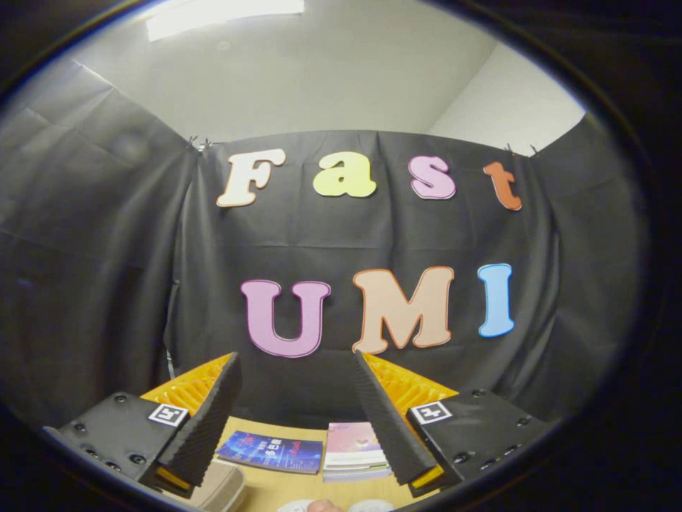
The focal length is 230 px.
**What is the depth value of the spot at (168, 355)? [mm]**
690 mm

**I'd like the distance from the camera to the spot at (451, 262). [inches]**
31.9 in

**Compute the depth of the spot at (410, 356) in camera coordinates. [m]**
0.716 m

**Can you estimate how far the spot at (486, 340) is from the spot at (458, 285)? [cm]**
28.2 cm

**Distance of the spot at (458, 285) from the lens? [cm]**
78.3 cm

